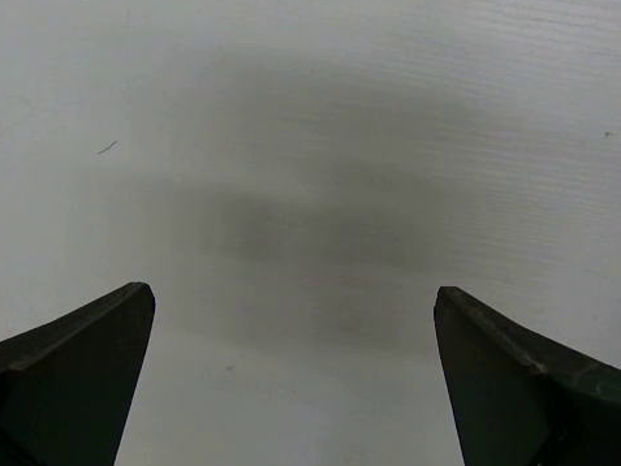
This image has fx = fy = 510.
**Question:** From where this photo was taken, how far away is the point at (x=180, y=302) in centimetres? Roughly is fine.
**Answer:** 27cm, roughly.

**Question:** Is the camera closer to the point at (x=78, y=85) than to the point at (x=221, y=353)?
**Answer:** yes

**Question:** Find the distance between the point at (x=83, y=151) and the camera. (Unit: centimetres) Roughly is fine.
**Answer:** The point at (x=83, y=151) sits about 25cm away.

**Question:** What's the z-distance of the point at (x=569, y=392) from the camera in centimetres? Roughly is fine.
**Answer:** Roughly 7cm.

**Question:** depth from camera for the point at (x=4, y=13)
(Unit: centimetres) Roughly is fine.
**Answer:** Roughly 23cm.

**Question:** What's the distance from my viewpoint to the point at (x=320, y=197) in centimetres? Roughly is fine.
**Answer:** I'd estimate 23cm.

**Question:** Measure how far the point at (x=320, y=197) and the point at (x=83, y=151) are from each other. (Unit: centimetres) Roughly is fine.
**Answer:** Roughly 12cm.

